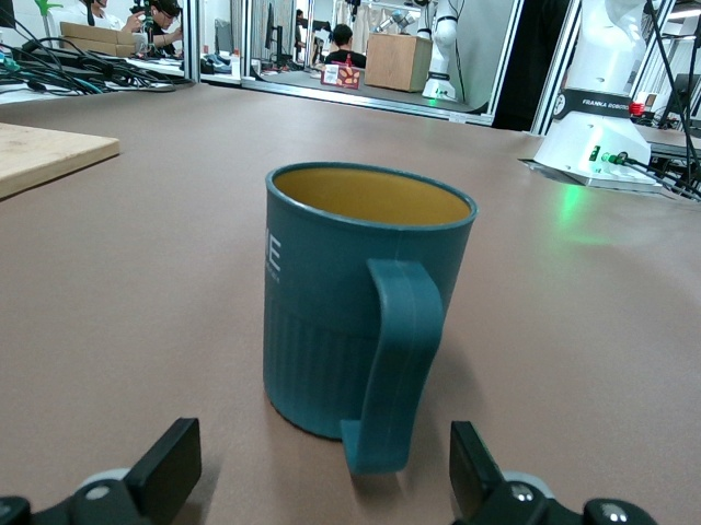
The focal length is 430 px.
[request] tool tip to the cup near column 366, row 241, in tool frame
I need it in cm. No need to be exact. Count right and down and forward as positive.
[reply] 1, -7, -3
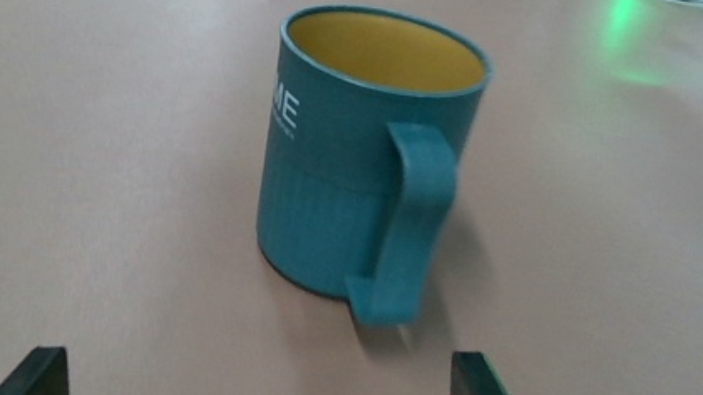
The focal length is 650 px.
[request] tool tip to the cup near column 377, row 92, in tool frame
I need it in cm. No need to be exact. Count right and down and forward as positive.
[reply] 3, -7, 5
